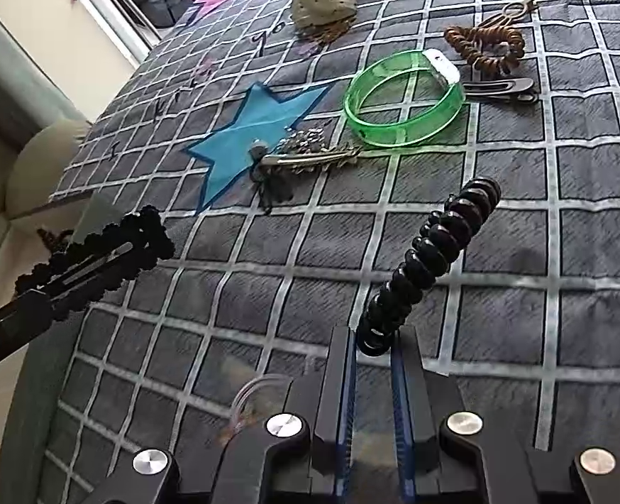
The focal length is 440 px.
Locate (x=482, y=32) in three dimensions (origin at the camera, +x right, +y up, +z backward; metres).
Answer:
(0.111, 0.146, -0.247)

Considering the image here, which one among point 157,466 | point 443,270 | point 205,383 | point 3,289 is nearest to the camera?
point 157,466

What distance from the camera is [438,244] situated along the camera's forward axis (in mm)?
126

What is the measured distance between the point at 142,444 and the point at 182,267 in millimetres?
111

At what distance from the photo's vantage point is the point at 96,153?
0.450 metres

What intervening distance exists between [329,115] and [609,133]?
0.575ft

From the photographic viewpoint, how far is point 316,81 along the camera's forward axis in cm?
31.3

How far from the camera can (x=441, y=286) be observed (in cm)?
18.2

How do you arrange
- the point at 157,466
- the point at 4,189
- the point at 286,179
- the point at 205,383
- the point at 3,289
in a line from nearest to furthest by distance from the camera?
the point at 157,466 < the point at 205,383 < the point at 286,179 < the point at 3,289 < the point at 4,189

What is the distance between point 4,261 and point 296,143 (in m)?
0.369

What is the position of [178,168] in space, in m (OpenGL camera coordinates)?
(-0.107, 0.065, -0.335)

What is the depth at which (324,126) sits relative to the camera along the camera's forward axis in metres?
0.277

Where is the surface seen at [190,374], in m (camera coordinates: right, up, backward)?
(-0.065, -0.065, -0.222)

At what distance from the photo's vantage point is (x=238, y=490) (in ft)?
0.214

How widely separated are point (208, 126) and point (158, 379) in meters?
0.213

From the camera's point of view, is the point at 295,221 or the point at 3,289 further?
the point at 3,289

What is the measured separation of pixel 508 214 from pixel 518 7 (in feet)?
0.620

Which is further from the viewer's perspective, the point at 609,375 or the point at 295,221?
the point at 295,221

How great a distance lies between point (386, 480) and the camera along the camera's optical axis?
0.150 metres

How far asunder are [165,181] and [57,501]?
25.4 cm

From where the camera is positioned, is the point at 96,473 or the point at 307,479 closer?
the point at 307,479

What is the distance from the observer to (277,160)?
10.28 inches

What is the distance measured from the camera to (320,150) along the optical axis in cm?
26.0
